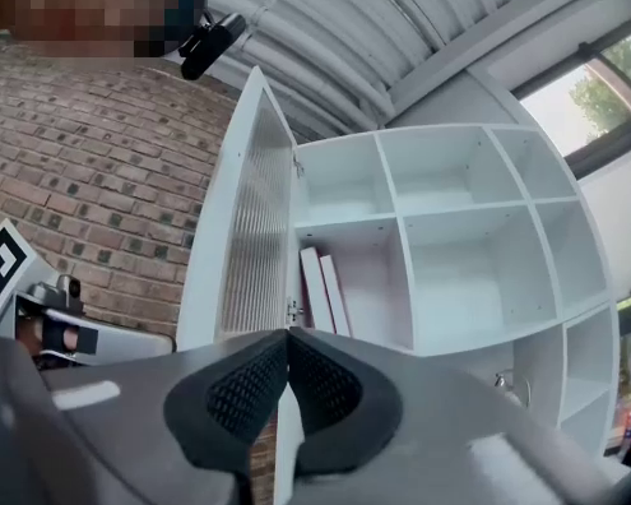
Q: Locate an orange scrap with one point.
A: I can't spot any orange scrap.
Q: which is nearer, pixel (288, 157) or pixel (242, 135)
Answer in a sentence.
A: Measured from the camera, the closer of pixel (288, 157) and pixel (242, 135) is pixel (242, 135).
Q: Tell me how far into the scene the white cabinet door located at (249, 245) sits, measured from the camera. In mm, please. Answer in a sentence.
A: The white cabinet door located at (249, 245) lies at roughly 287mm from the camera.
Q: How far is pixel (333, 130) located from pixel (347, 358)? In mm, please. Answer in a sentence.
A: The distance of pixel (333, 130) from pixel (347, 358) is about 1591mm.
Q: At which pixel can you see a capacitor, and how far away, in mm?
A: I can't see the capacitor here.
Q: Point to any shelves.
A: (453, 240)
